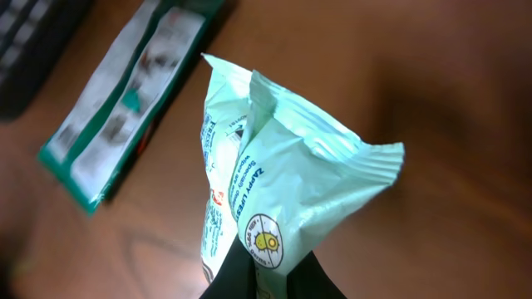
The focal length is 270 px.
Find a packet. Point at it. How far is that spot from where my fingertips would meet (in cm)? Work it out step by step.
Where the fingertips would meet: pixel (263, 247), depth ≈ 9.5 cm
Packet: pixel (311, 174), depth ≈ 7.2 cm
Ahead = object depth − fingertip depth = 7.2 − 9.5 = -2.3 cm
Right of the fingertips ≈ 1.3 cm
Down from the fingertips ≈ -2.8 cm
Straight-line distance = √(ahead² + right² + down²) = √((-2.3)² + 1.3² + (-2.8)²) = 3.8 cm
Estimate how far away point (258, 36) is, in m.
0.318
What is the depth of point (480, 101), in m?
0.244
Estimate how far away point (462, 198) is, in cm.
23.4
